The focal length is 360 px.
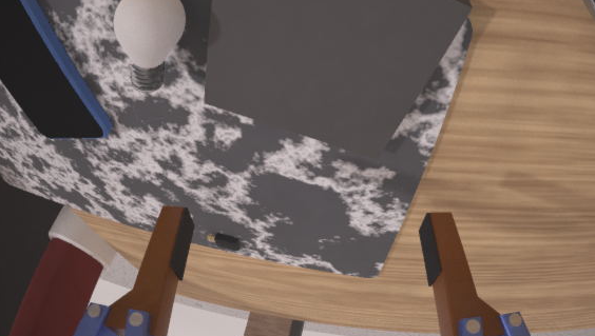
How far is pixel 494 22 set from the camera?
99mm

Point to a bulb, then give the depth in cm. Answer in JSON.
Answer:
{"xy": [149, 33], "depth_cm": 10.2}

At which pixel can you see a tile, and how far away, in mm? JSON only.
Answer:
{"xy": [322, 36], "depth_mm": 109}

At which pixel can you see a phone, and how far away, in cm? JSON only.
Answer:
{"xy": [12, 24], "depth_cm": 12.8}

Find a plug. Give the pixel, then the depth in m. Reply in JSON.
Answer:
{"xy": [225, 241], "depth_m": 0.257}

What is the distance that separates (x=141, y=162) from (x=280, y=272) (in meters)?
0.157

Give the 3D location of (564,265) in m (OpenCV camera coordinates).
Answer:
(0.198, 0.076, 0.211)

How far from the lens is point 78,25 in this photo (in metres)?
0.133

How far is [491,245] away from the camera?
205 millimetres

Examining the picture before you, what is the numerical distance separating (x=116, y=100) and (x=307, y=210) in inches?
4.79

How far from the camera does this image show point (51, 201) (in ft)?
1.865

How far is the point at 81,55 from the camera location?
14.7 cm

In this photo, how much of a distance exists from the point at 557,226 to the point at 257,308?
35.3cm

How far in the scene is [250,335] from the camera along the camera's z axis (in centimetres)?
257.1

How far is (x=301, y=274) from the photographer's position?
300mm

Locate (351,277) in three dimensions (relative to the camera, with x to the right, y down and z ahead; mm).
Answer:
(44, 90, 283)

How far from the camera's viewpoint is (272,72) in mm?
125
